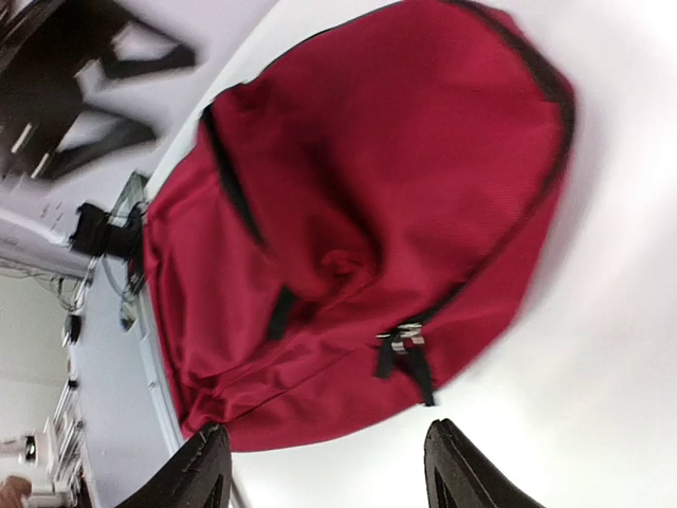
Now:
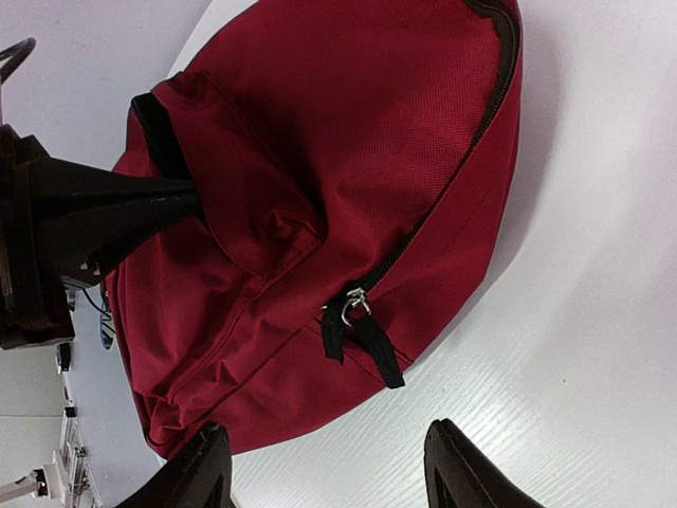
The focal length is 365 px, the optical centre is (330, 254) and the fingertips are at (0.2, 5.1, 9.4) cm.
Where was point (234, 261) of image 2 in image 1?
[293, 287]
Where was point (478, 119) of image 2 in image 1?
[531, 193]
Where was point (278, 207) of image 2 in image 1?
[340, 248]
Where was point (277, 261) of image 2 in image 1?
[335, 292]
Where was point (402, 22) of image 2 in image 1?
[476, 86]
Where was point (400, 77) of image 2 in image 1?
[469, 142]
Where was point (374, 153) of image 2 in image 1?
[438, 209]
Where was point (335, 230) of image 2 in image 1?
[394, 271]
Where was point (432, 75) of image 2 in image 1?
[496, 147]
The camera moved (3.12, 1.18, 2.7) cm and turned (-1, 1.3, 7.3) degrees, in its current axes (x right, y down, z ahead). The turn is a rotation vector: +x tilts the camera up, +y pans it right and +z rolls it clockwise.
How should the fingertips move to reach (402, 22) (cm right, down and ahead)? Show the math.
In image 1: (476, 86)
Lens distortion: too large to triangulate
Estimated depth ≈ 18.5 cm
Right of the camera ≈ 4.3 cm
Down from the camera ≈ -13.9 cm
Offset = (right, down, depth) - fingertips = (4.3, -13.9, 18.5) - (0.2, 5.1, 9.4) = (4.1, -19.0, 9.1) cm
Between the fingers? no
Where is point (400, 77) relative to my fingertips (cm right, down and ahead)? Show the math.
In image 1: (469, 142)
Lens distortion: too large to triangulate
Estimated depth ≈ 16.1 cm
Right of the camera ≈ 3.4 cm
Down from the camera ≈ -8.6 cm
Offset = (right, down, depth) - fingertips = (3.4, -8.6, 16.1) - (0.2, 5.1, 9.4) = (3.2, -13.7, 6.7) cm
Between the fingers? no
